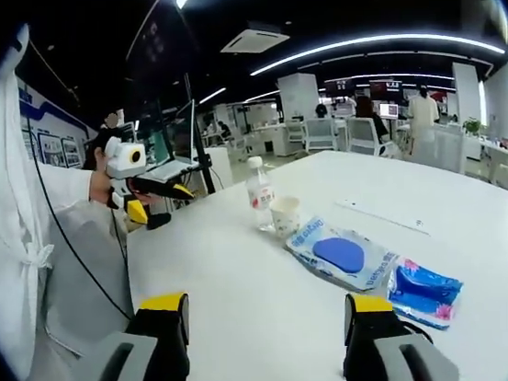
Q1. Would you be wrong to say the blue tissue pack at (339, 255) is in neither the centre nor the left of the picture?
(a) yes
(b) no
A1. b

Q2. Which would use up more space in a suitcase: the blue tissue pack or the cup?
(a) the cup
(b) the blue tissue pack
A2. b

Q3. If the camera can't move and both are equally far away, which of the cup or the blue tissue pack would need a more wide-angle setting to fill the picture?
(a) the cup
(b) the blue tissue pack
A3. b

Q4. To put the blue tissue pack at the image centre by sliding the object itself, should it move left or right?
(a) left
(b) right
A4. a

